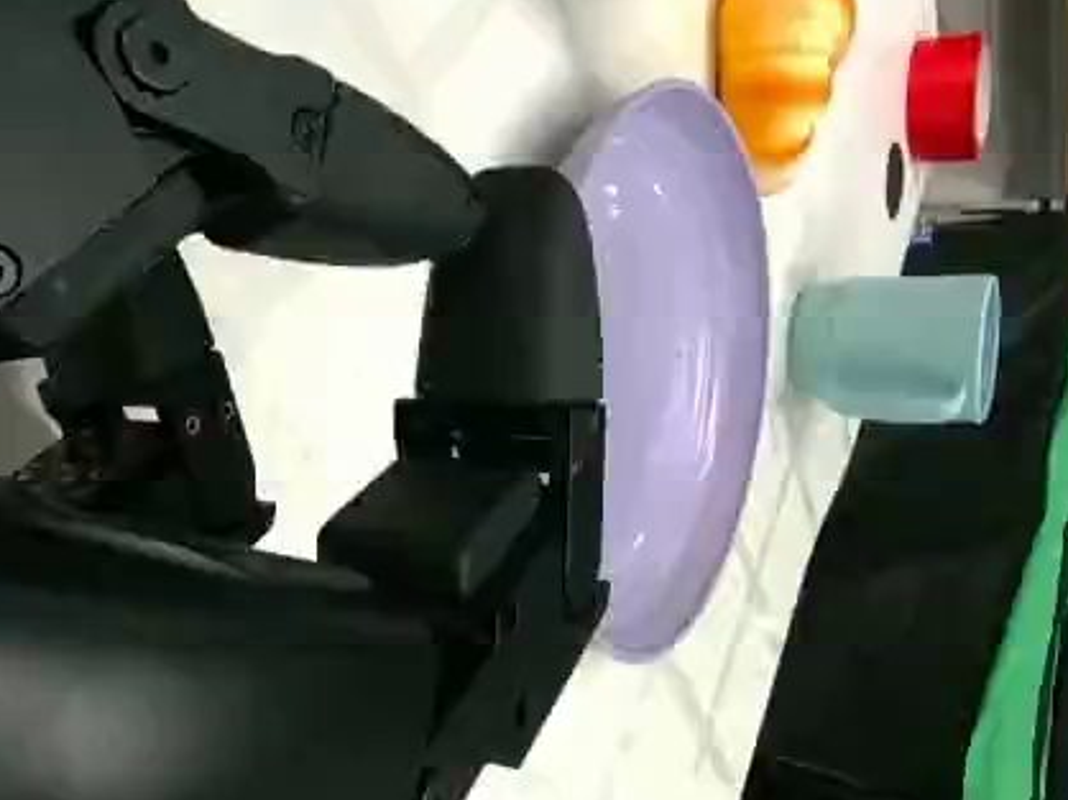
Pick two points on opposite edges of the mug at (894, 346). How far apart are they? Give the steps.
Physical size ≈ 7.7 cm
Edge pixels: (894, 277), (894, 423)
Apparent size = 423 - 277 = 146 px
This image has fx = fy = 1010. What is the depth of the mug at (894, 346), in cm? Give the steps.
Depth = focal length × physical size / apparent size = 1010 × 7.7 / 146 = 53.3 cm
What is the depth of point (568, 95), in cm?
32.1
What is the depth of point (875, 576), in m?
0.94
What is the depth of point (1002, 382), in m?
1.01
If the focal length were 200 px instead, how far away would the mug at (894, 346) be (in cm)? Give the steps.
Depth = focal length × physical size / apparent size = 200 × 7.7 / 146 = 10.5 cm
